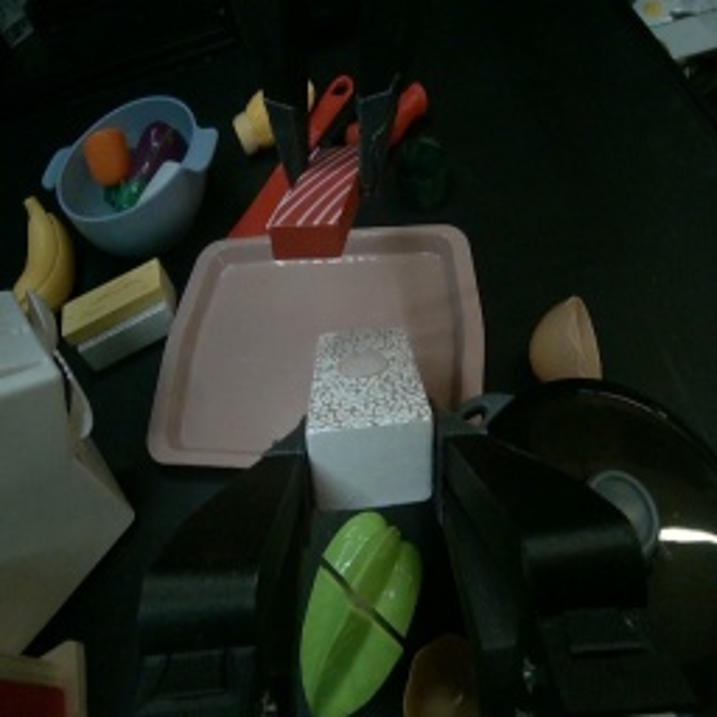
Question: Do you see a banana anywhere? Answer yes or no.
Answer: yes

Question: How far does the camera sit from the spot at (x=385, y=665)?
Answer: 20.0 cm

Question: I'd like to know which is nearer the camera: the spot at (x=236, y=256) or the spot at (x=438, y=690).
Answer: the spot at (x=438, y=690)

